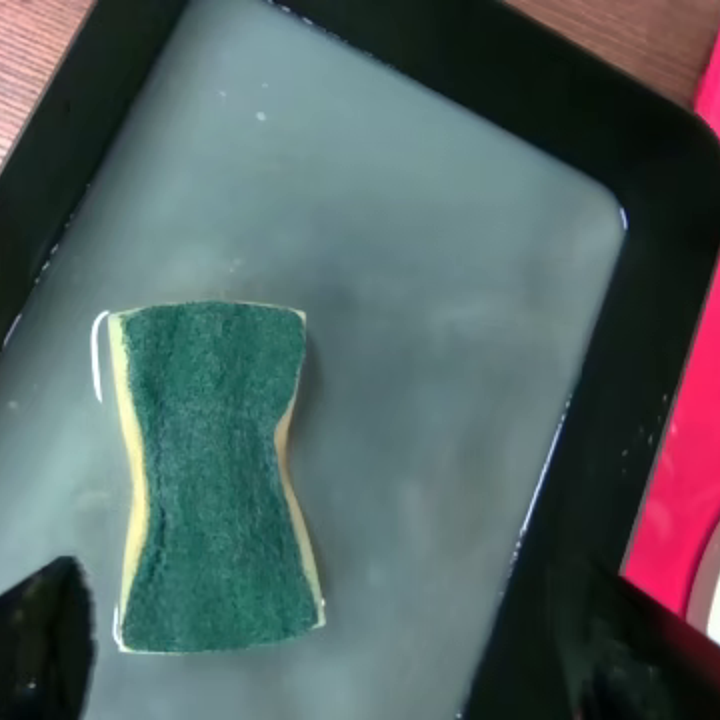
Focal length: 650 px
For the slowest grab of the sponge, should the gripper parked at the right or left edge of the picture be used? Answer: right
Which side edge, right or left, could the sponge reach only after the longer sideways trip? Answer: right
